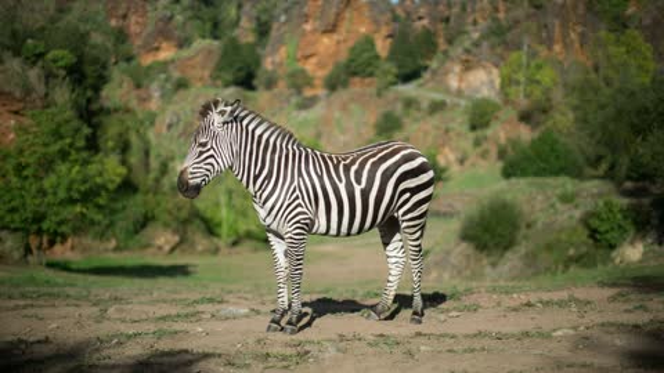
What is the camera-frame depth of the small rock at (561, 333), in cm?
750.8
